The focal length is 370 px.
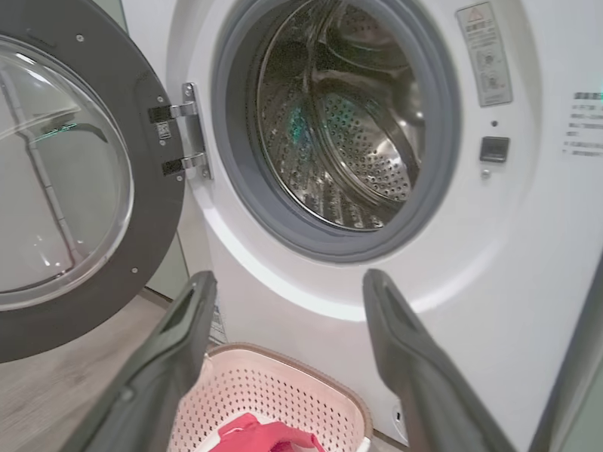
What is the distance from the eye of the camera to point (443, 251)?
41.8cm

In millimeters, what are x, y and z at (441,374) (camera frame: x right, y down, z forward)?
(28, 30, 73)

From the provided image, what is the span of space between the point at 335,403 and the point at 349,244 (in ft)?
0.80

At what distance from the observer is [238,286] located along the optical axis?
649mm

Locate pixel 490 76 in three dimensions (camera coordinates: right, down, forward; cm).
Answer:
(16.3, -12.8, 33.1)

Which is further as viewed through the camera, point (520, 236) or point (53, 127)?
point (53, 127)

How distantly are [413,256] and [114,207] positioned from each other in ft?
1.33

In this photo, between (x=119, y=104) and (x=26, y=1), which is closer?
(x=26, y=1)

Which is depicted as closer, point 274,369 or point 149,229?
point 149,229

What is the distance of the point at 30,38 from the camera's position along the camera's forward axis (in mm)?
394

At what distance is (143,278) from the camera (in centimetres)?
56.1

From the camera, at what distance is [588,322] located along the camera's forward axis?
1.170 ft

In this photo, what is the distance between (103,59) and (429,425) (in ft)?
1.72

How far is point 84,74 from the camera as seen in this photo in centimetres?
44.0

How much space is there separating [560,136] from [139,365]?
34.5 centimetres

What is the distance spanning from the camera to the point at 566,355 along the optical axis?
0.37 m

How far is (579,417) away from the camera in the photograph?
393mm
